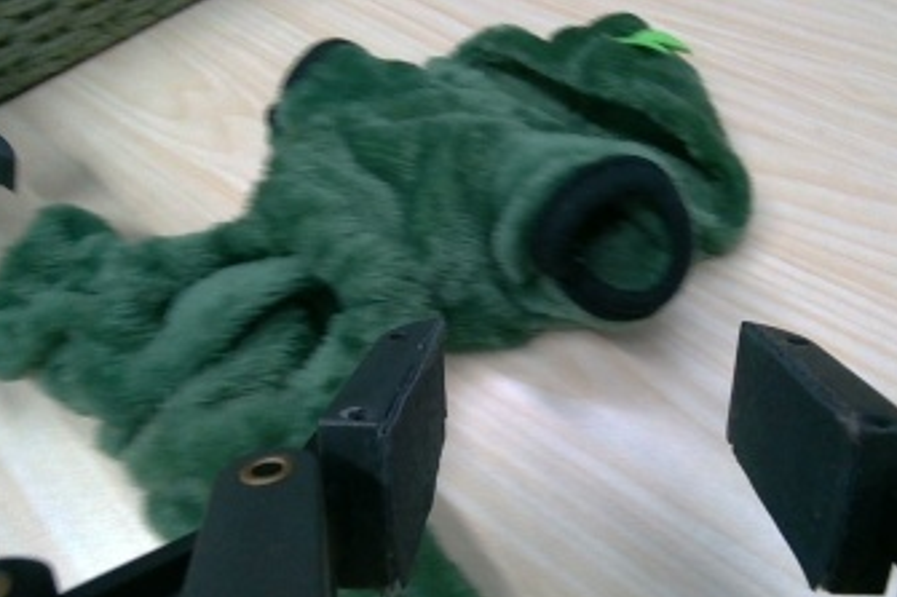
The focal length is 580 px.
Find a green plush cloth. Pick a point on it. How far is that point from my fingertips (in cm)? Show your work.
Where the fingertips would meet: pixel (578, 352), depth ≈ 11.2 cm
Green plush cloth: pixel (502, 186), depth ≈ 16.4 cm
Ahead = object depth - fingertip depth = 16.4 - 11.2 = 5.2 cm
Right of the fingertips ≈ -1.7 cm
Down from the fingertips ≈ -4.4 cm
Distance = √(ahead² + right² + down²) = √(5.2² + (-1.7)² + (-4.4)²) = 7.0 cm
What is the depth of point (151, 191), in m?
0.249
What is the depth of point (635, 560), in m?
0.153
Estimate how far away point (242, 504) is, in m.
0.061
